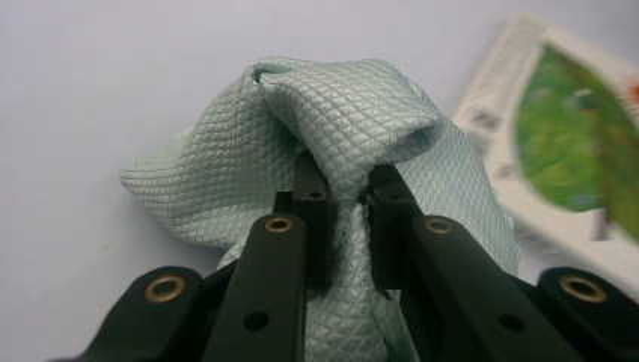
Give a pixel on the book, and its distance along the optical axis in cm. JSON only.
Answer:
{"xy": [562, 142], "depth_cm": 19.0}

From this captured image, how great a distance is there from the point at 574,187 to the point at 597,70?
11.5 centimetres

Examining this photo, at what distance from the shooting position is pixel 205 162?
0.365 feet

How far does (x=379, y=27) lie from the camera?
0.779ft

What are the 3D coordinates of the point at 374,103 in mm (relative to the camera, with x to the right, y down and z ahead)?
(15, -21, 90)

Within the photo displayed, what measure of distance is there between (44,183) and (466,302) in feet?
0.617

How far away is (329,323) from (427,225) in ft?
0.116

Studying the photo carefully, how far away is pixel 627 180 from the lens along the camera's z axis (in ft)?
0.599

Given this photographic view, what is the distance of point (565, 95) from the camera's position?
21.1 cm

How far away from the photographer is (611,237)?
0.162m

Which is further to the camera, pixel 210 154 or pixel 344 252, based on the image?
pixel 210 154

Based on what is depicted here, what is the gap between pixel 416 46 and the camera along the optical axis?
234 mm

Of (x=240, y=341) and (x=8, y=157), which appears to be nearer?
(x=240, y=341)

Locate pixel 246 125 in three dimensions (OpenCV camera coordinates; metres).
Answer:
(-0.024, -0.018, 0.105)

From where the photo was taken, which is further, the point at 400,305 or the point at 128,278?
the point at 128,278

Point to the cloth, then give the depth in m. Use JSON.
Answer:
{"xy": [342, 128], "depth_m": 0.087}

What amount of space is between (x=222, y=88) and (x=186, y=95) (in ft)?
0.069

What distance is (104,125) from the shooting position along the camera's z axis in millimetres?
174

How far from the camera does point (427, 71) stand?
223 millimetres
